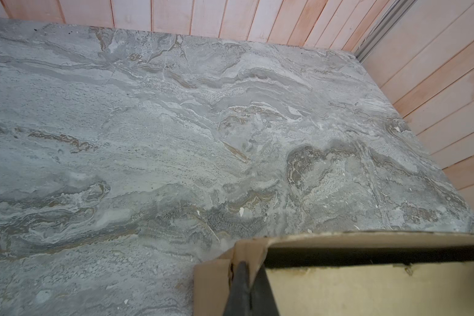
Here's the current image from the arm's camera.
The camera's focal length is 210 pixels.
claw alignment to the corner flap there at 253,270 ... 0.2 cm to the right; 1.0 cm up.
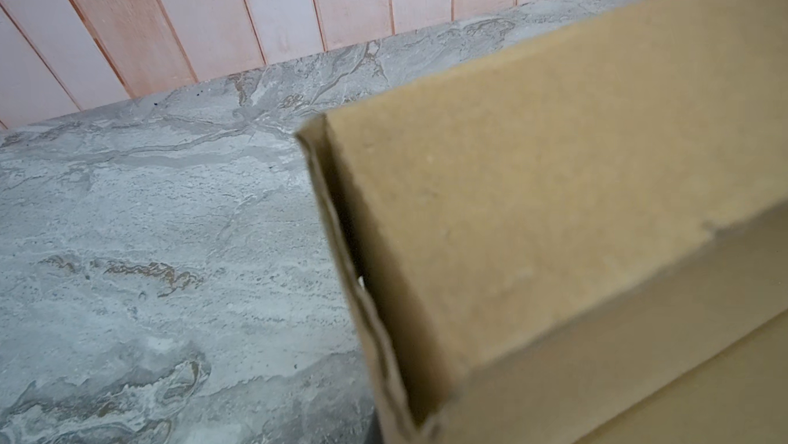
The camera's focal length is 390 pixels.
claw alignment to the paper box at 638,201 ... 3.4 cm to the right; 6.3 cm up.
